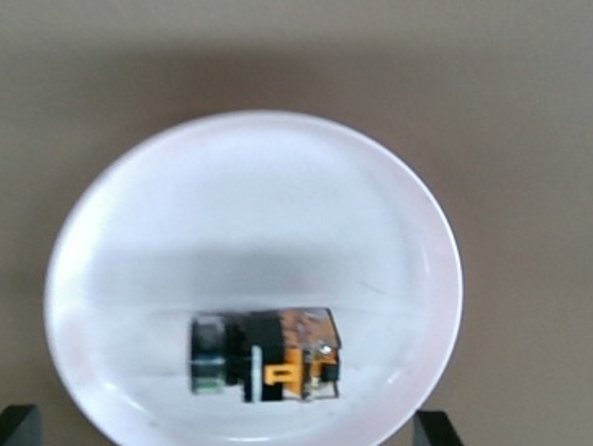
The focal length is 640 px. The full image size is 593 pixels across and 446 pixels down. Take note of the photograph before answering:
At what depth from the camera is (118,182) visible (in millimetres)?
259

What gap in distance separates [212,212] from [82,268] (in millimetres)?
61

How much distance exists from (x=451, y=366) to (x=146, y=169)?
0.183 m

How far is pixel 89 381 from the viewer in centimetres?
28.9

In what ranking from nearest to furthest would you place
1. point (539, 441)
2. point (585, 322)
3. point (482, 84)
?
point (482, 84)
point (585, 322)
point (539, 441)

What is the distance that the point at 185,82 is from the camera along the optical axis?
26.2 centimetres

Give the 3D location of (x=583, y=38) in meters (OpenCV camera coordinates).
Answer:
(0.126, -0.081, 0.279)

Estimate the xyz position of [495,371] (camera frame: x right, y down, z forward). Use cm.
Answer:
(10.2, 7.6, 33.3)

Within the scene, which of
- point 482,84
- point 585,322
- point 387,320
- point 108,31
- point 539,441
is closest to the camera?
point 108,31

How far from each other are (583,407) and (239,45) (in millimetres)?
263

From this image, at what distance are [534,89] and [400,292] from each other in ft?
0.364

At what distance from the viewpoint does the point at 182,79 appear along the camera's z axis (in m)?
0.261

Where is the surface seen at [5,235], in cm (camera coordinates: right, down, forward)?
(-12.8, 0.5, 27.4)

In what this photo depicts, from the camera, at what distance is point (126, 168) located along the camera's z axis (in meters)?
0.255

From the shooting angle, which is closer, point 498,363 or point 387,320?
point 387,320

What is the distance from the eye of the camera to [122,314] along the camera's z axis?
11.37 inches

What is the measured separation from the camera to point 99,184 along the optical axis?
0.831 feet

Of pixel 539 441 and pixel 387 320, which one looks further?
pixel 539 441

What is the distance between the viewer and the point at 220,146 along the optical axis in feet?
0.870

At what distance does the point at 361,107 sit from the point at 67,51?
0.125 m

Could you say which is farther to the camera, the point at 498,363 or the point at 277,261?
the point at 498,363

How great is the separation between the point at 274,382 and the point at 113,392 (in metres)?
0.079

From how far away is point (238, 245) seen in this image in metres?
0.287
